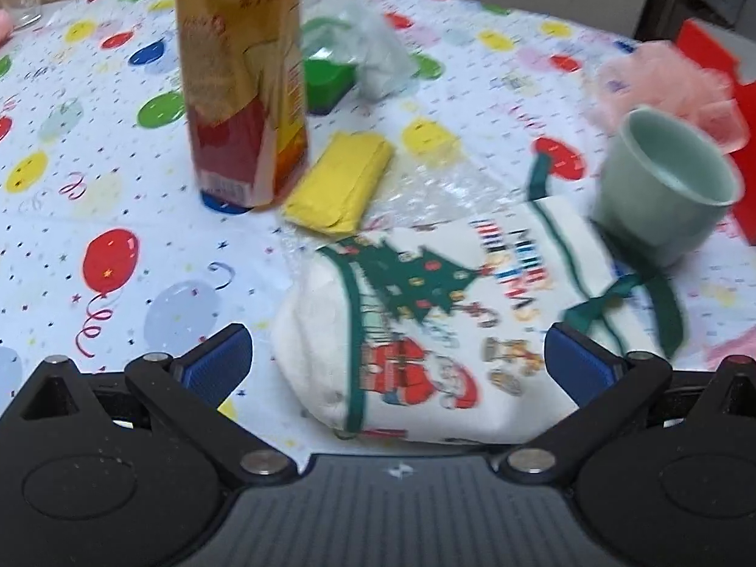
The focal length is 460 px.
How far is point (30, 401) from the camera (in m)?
0.063
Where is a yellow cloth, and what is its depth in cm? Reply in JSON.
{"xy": [334, 193], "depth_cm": 25.6}
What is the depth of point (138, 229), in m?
0.244
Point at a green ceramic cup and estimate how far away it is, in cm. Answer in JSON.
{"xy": [669, 185], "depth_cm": 21.2}
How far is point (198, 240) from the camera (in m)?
0.245
